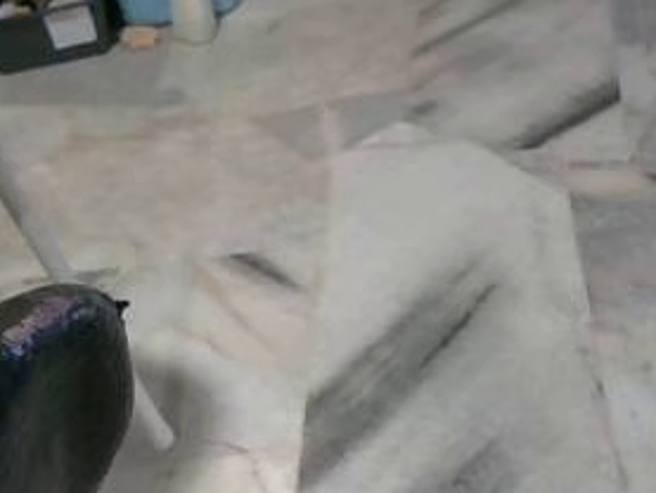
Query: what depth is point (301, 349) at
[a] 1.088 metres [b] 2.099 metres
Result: [a]
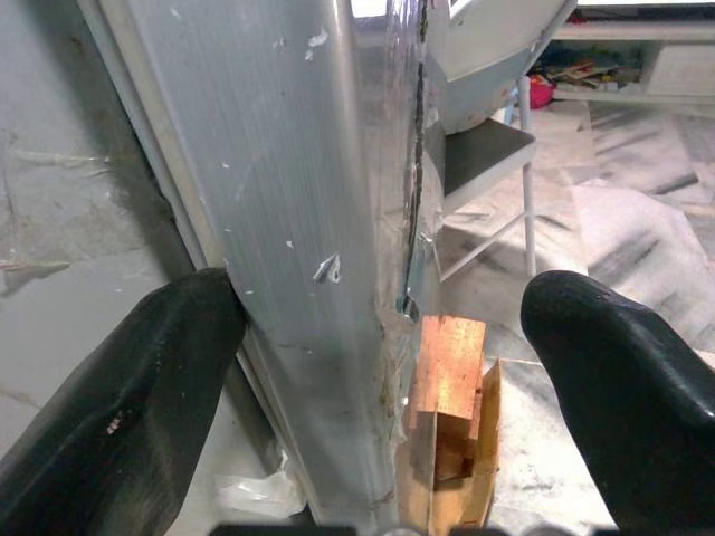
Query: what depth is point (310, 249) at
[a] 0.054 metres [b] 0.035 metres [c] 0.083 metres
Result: [c]
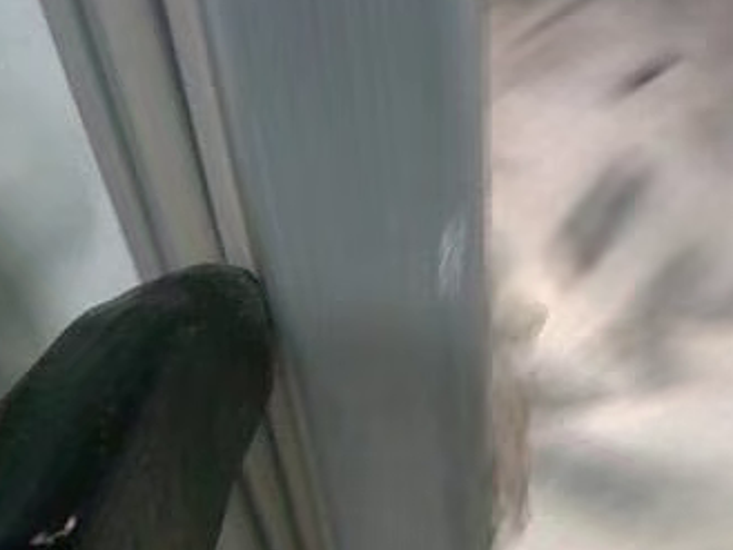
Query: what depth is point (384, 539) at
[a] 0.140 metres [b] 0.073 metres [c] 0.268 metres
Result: [a]
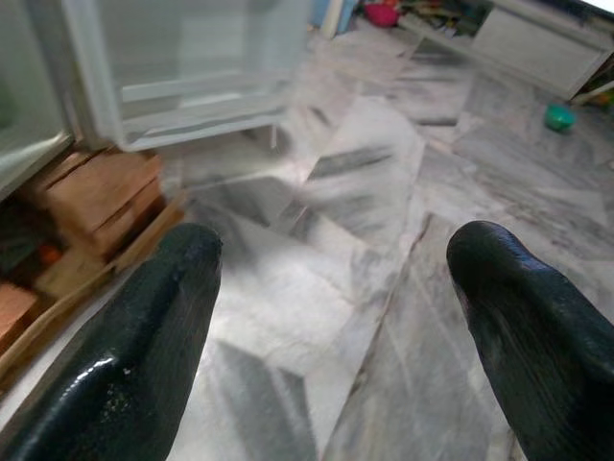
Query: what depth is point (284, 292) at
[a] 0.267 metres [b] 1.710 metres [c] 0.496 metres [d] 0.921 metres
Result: [d]
